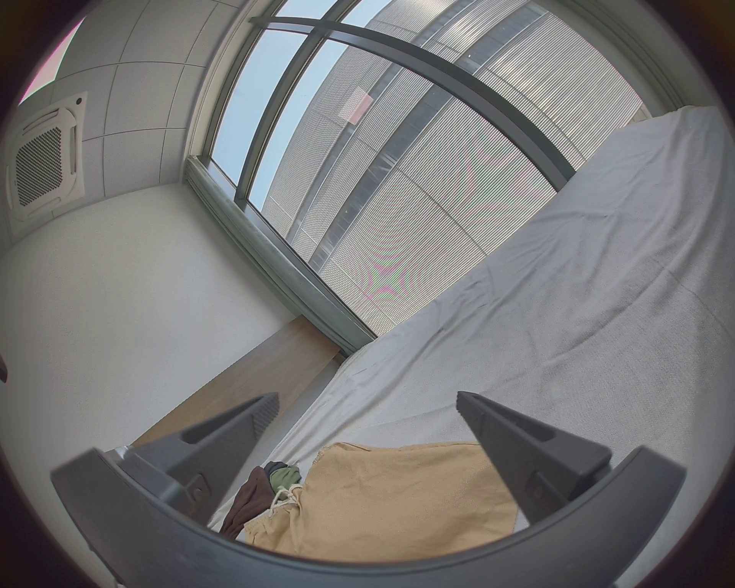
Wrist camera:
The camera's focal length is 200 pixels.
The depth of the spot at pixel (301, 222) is 134 centimetres.
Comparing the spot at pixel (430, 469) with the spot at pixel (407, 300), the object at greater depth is the spot at pixel (407, 300).
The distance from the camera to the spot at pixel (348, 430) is 48 centimetres.
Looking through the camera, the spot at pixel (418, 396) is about 38 centimetres away.
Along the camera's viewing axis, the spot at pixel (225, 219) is 136 centimetres out.
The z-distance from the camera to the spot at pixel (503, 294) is 42 centimetres.
